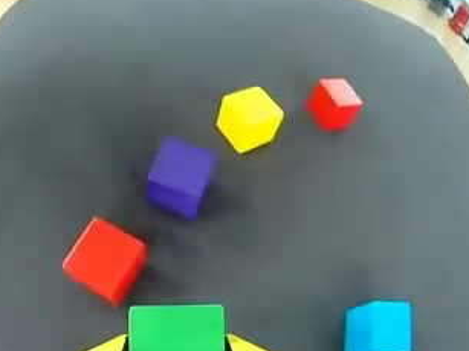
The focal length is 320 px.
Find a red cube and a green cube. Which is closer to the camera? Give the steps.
Red cube: pixel (104, 258), depth ≈ 14.6 cm
Green cube: pixel (176, 350), depth ≈ 9.5 cm
Comparison: 9.5 < 14.6
Closer: green cube
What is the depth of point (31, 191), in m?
0.189
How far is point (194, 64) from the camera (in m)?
0.252
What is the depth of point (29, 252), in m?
0.173
